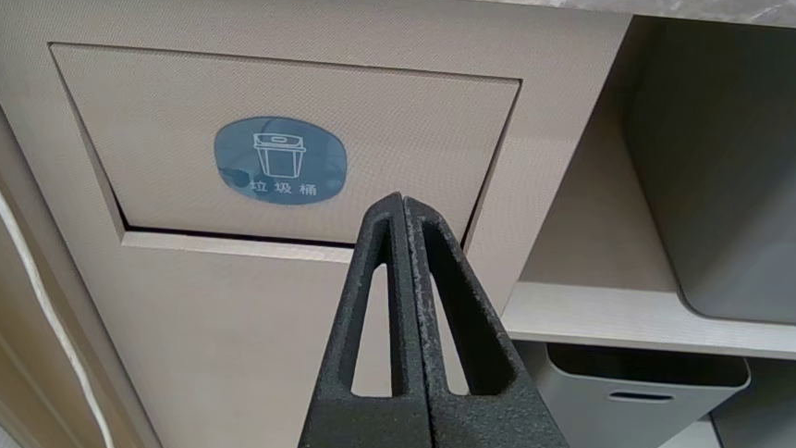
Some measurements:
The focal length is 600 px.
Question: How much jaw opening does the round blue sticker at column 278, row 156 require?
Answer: Best guess: 9.8 cm.

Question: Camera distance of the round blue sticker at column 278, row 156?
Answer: 44.6 cm or so.

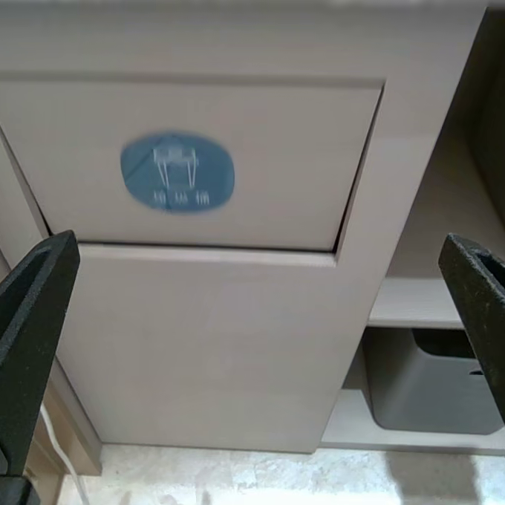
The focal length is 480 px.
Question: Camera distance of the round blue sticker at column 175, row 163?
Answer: 41.3 cm or so.

